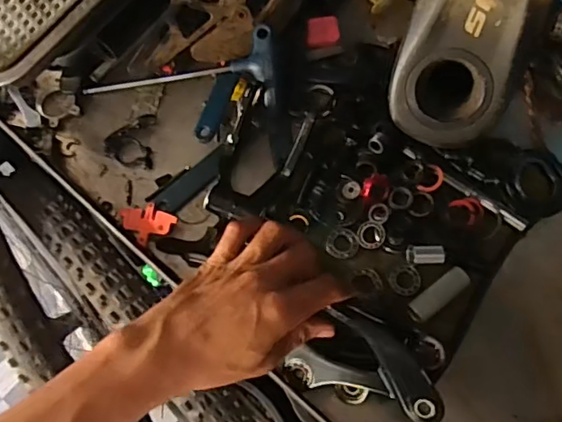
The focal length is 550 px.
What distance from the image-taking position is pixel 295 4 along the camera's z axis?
515 mm

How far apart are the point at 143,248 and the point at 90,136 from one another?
0.432 feet

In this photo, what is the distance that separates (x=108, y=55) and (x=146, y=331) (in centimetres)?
29.8

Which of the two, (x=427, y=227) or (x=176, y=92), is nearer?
(x=427, y=227)

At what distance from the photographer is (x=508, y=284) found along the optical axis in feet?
1.526

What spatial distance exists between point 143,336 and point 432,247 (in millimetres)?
244

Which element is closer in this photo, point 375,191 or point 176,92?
point 375,191

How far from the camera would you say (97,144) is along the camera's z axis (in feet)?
1.733

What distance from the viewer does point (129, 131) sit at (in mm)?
518

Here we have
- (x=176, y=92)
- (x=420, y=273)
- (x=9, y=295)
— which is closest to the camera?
(x=420, y=273)

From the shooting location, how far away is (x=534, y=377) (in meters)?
0.439

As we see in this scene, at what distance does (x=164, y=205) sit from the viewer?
493mm

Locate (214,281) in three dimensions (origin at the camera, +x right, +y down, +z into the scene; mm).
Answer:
(-47, 49, 393)

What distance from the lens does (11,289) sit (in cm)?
65.4

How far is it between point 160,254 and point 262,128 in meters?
0.148

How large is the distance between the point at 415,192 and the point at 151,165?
243mm

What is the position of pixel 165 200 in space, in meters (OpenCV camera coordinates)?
(-0.103, -0.010, 0.493)

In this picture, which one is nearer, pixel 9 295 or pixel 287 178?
pixel 287 178

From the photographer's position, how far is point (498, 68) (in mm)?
206

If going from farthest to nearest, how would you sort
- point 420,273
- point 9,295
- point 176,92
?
point 9,295 > point 176,92 > point 420,273

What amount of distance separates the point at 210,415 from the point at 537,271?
1.361ft

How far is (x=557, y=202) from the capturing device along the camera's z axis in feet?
1.558

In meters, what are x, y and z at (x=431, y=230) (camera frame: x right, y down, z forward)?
(0.130, 0.016, 0.477)
